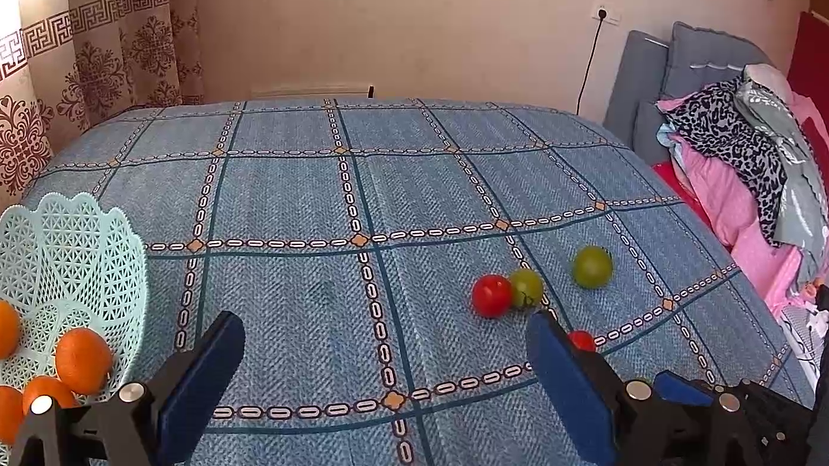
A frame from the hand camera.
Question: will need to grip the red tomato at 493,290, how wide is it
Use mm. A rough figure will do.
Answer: Around 26 mm across.

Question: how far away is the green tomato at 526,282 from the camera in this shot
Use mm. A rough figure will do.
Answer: Looks like 236 mm.

